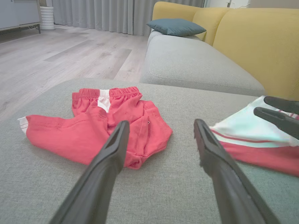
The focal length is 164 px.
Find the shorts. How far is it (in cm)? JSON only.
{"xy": [93, 133], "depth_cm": 21.9}
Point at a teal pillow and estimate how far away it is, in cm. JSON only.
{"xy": [176, 26], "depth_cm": 160.5}
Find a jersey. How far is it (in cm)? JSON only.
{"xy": [281, 160], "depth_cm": 24.9}
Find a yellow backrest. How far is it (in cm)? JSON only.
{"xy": [281, 43], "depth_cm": 70.8}
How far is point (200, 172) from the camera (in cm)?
23.0
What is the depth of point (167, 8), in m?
2.55
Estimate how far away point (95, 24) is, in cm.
339.5
